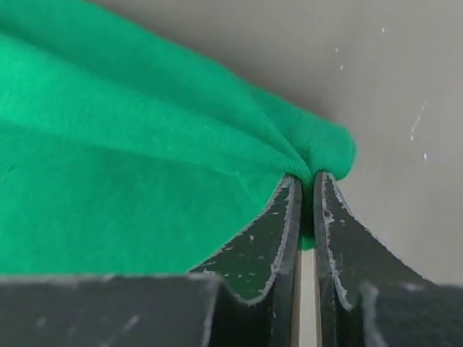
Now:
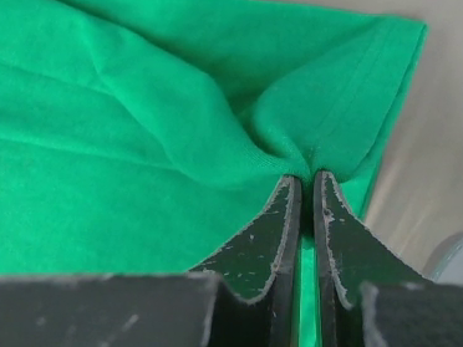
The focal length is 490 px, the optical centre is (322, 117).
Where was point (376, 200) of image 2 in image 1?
out of view
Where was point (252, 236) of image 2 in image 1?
on the gripper
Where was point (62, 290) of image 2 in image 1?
on the gripper
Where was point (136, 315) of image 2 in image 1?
on the gripper
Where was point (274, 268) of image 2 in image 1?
on the gripper
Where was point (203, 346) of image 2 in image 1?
on the gripper
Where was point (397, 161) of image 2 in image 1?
out of view
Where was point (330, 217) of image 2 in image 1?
on the gripper
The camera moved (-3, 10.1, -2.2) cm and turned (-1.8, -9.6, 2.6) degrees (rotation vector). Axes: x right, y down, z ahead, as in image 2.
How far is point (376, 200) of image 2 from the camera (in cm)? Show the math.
Match in image 1: out of view, so can't triangulate
Depth ~ 26.3 cm
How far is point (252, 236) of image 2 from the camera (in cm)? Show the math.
Match in image 1: it moves with the camera, so can't triangulate
Depth ~ 9.4 cm
